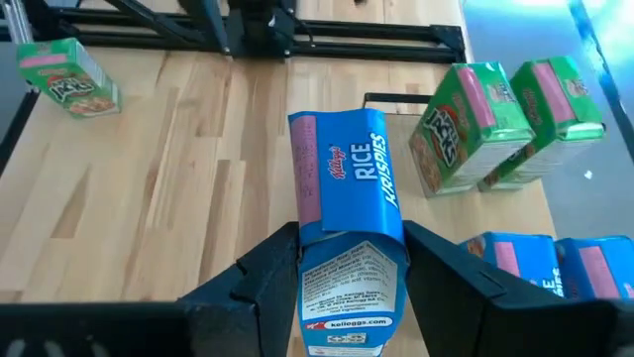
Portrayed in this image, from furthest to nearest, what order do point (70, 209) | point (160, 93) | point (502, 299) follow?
point (160, 93) > point (70, 209) > point (502, 299)

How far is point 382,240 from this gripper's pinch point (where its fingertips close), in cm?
1.8

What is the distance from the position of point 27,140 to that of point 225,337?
64.9 cm

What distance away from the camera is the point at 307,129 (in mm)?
124

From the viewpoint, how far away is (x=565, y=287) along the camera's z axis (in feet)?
0.66

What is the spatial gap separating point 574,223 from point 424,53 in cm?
127.4

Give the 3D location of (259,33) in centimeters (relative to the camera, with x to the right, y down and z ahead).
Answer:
(-11.2, -25.4, 55.6)

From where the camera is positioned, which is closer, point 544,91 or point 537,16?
point 544,91

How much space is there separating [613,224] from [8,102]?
2023mm

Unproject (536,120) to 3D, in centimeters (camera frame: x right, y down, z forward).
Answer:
(17.0, -4.7, 25.5)

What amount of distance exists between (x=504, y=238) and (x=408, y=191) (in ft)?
0.48

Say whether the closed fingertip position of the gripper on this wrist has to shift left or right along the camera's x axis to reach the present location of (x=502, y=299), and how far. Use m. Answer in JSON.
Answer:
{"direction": "right", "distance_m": 0.021}

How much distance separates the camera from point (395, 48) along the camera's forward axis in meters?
0.60

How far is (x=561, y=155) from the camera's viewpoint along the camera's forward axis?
259 millimetres

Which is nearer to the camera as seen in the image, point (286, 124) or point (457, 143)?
point (457, 143)

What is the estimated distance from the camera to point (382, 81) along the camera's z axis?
1.928 feet

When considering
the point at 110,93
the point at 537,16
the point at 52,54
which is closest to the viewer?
the point at 52,54

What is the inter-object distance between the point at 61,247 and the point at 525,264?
0.55 meters

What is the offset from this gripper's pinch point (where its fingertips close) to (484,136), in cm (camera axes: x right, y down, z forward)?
(10.5, -4.9, 12.0)

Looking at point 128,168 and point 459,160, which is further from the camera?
point 128,168

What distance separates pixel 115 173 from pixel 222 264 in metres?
0.23

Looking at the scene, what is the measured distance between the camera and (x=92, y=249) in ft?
1.45

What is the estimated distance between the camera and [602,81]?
1.63m

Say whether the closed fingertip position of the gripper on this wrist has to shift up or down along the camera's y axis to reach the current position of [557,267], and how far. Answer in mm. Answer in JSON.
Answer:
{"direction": "down", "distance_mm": 34}

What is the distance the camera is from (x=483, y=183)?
334 mm

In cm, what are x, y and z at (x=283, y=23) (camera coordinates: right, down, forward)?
(-7.1, -27.9, 57.2)

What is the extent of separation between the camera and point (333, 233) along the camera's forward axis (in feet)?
0.30
